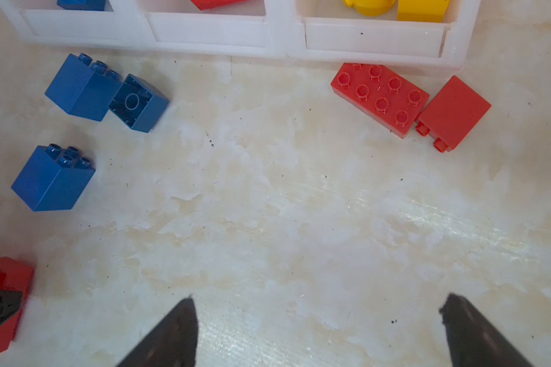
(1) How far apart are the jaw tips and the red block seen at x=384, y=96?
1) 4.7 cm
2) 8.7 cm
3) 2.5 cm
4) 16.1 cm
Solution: 4
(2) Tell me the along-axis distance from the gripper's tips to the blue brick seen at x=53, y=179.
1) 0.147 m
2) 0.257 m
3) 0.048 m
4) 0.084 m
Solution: 1
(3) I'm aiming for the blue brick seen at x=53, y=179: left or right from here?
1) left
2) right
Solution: 1
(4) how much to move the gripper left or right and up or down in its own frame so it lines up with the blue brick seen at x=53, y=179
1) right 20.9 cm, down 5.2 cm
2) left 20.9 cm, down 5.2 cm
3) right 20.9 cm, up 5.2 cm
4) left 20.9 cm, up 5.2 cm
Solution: 2
